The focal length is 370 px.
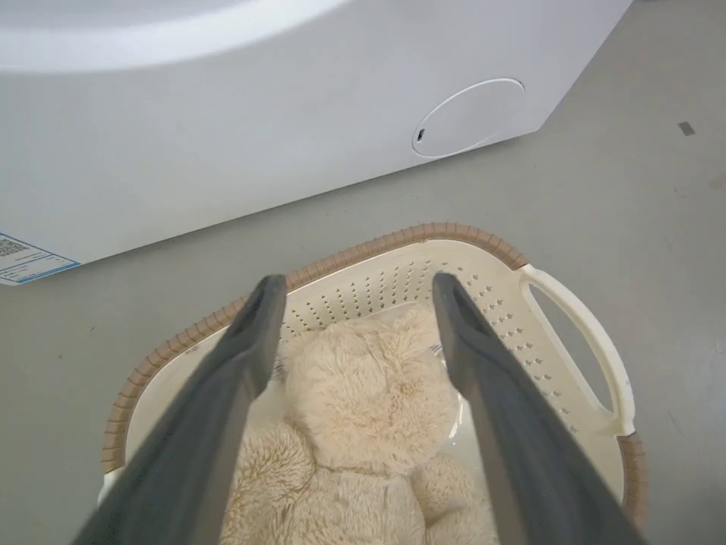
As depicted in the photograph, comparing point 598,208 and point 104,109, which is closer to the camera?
point 104,109

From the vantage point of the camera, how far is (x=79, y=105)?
21.9cm

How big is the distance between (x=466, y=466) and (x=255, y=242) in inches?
12.31

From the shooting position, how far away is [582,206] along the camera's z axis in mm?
439

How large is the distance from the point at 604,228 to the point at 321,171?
0.34 meters

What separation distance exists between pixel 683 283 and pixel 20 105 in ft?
1.99

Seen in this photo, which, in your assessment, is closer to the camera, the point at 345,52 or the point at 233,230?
the point at 345,52

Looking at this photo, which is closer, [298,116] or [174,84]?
[174,84]

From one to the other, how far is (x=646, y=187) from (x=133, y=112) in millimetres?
542

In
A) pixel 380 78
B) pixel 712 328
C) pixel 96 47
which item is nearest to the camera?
pixel 96 47

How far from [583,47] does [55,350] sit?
1.968ft

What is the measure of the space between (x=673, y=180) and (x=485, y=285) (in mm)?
355

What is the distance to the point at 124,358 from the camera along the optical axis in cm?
40.0

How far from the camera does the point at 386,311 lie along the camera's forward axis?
1.020ft

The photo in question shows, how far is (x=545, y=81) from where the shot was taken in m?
0.33

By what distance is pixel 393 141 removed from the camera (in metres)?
0.35

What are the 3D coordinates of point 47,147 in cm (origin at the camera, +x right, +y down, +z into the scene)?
(-21.3, -8.4, 24.2)

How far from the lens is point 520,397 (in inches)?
2.63

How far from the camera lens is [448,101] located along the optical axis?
31.6 cm

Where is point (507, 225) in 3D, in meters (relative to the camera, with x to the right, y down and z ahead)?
(0.168, -0.054, 0.431)

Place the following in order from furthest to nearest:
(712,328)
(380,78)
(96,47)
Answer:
(712,328)
(380,78)
(96,47)

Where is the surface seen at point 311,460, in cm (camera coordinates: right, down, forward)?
(-3.3, 12.0, 23.8)

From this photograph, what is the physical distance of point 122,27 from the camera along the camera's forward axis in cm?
19.7
